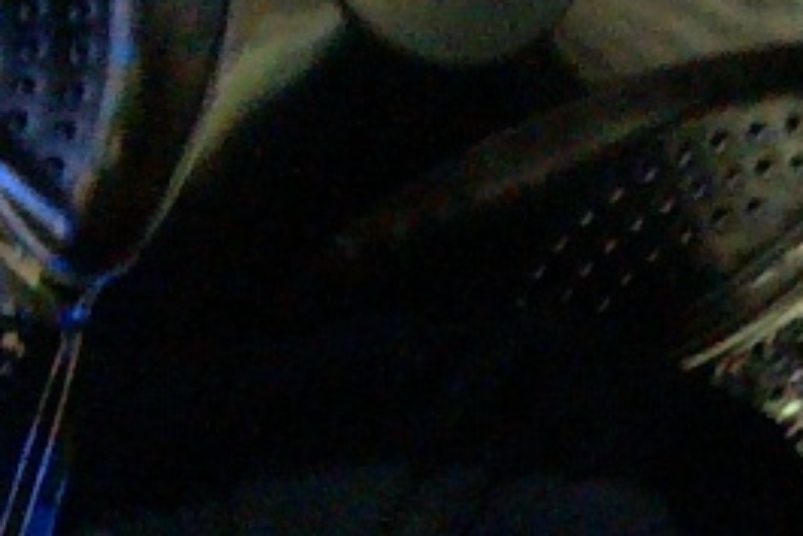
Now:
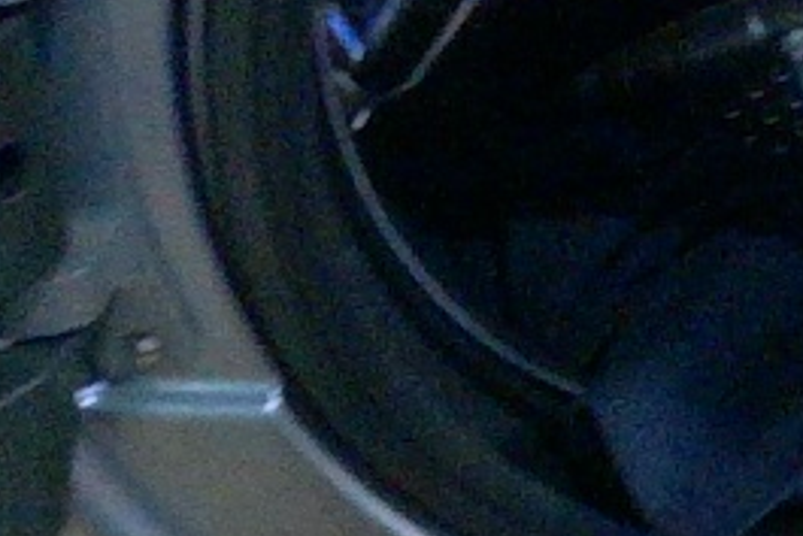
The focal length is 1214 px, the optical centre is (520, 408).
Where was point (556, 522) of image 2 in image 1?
out of view
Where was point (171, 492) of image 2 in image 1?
out of view
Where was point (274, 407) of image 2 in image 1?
out of view
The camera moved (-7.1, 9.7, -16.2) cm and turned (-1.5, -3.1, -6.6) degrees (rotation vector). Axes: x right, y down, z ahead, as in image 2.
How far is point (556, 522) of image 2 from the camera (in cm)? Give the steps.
Match in image 1: out of view, so can't triangulate
Depth by eye ≈ 40.4 cm
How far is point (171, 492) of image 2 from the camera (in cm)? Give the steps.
Match in image 1: out of view, so can't triangulate
Depth by eye ≈ 37.5 cm
